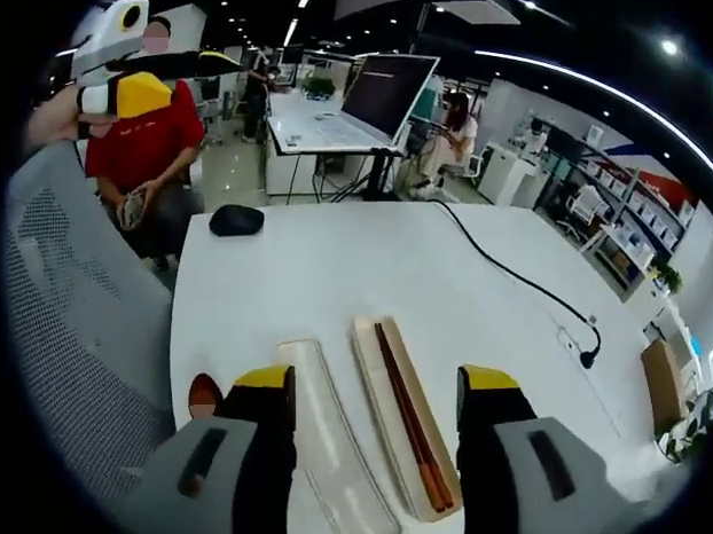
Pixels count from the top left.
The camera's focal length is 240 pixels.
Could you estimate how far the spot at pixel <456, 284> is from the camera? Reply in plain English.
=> 0.38 m.
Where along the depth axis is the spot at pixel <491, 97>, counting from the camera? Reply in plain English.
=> Close to 4.28 m.
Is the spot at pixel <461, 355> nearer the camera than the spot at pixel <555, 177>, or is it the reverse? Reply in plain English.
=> The spot at pixel <461, 355> is in front.
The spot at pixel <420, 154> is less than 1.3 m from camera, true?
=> No.
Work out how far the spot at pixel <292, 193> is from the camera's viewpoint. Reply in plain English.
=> Around 2.14 m.
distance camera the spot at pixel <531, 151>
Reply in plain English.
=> 3.44 m or so.
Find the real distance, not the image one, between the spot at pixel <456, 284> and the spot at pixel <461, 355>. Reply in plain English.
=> The distance is about 0.14 m.
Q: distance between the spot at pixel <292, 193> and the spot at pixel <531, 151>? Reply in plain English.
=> I'd say 4.49 m.
